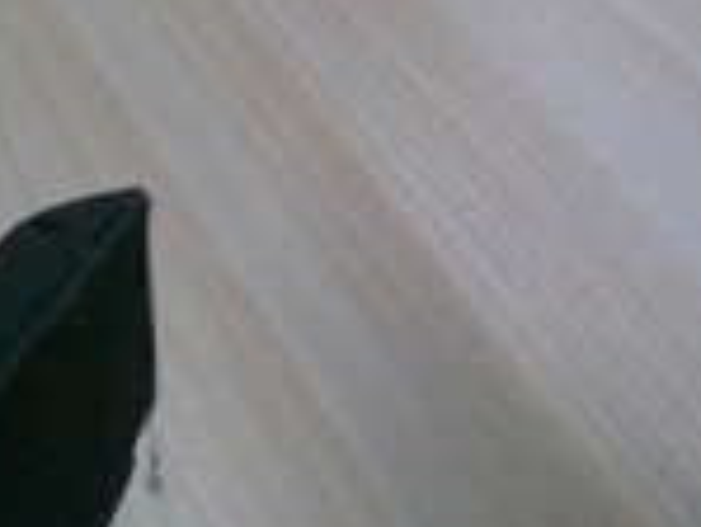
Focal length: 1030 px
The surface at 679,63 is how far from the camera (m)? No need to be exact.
0.16

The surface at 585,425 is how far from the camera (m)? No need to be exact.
0.14

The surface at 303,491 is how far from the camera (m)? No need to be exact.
0.15

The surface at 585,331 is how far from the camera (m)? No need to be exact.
0.15

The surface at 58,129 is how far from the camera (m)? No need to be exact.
0.19

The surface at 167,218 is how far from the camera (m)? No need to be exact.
0.18

